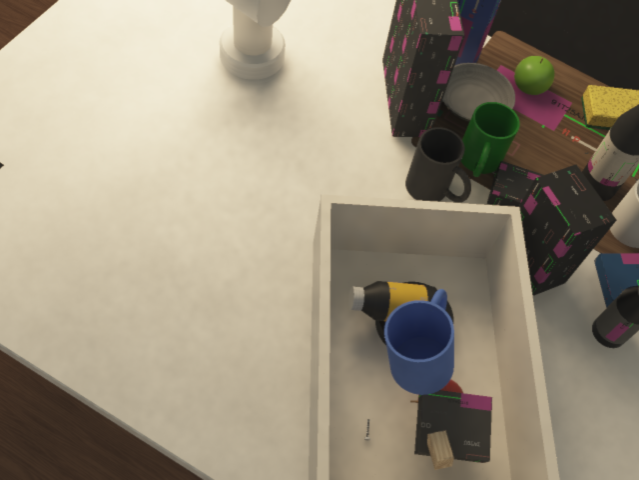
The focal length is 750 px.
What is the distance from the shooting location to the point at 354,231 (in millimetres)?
1009

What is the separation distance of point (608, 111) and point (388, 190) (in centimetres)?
39.0

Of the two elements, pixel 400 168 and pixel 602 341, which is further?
pixel 400 168

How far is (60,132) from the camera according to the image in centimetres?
111.3

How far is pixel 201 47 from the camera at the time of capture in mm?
1227

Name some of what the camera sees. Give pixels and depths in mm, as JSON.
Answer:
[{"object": "box", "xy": [419, 62], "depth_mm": 1027}, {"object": "sponge", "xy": [608, 105], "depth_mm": 1200}, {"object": "mug", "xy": [487, 145], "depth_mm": 1077}]

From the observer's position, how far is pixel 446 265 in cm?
105.5

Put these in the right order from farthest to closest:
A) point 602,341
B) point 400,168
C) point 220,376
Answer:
point 400,168
point 602,341
point 220,376

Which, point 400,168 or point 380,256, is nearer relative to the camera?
point 380,256

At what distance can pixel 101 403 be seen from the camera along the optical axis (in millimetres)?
912

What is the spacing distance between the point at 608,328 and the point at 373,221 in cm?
34.1

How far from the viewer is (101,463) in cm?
153.9

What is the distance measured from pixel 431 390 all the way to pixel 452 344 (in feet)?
0.248

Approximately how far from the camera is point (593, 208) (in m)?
0.921

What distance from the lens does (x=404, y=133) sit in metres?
1.160

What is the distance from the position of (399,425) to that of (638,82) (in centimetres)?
101.8

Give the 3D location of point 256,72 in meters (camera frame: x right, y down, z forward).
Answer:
(-0.101, -0.266, 1.183)

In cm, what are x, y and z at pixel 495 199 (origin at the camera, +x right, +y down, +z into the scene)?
(26.1, -6.0, 110.2)
